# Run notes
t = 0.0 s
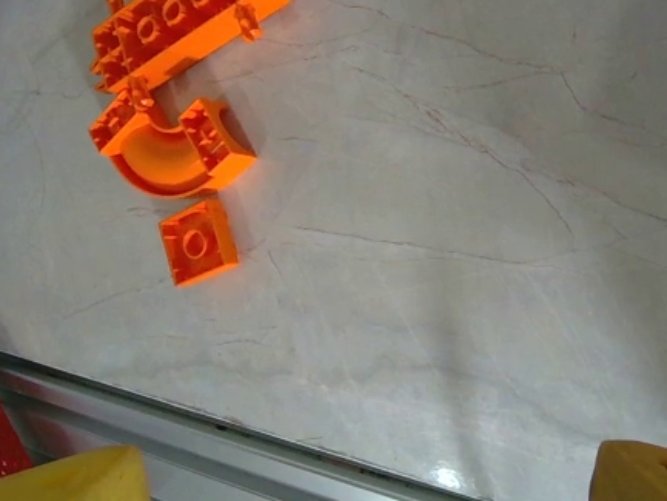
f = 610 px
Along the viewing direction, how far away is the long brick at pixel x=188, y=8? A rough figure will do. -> In this image, the depth of the long brick at pixel x=188, y=8 is roughly 264 millimetres.
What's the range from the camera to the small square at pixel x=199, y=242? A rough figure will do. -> Looking through the camera, the small square at pixel x=199, y=242 is about 278 millimetres away.
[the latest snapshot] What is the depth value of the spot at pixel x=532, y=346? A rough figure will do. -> In camera coordinates, the spot at pixel x=532, y=346 has a depth of 218 millimetres.
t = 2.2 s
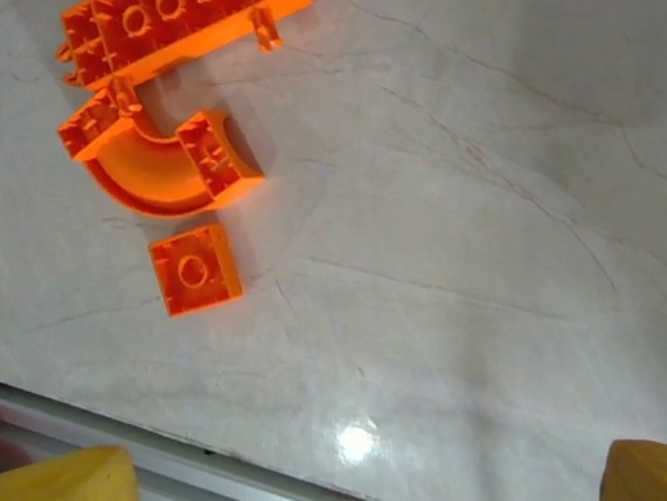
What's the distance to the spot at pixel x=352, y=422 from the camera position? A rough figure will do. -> In this image, the depth of the spot at pixel x=352, y=422 is roughly 245 millimetres.
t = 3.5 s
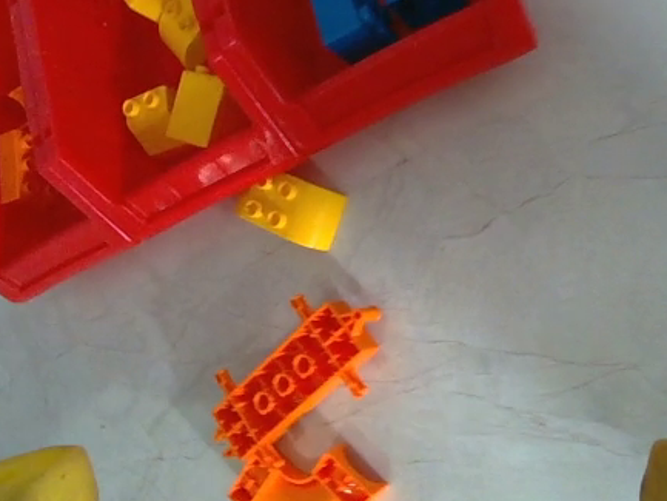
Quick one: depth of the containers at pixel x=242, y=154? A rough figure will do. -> The z-distance from the camera to the containers at pixel x=242, y=154 is 309 millimetres.
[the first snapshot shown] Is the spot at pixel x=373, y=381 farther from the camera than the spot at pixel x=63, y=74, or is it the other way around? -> Of the spot at pixel x=373, y=381 and the spot at pixel x=63, y=74, the one sitting further away is the spot at pixel x=63, y=74.
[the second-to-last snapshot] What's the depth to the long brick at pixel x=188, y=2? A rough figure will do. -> Seen from the camera, the long brick at pixel x=188, y=2 lies at a depth of 223 millimetres.
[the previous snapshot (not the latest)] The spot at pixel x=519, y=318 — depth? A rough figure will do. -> The camera sees the spot at pixel x=519, y=318 at a depth of 217 millimetres.
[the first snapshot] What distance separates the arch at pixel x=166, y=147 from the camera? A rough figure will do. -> The camera sees the arch at pixel x=166, y=147 at a depth of 284 millimetres.
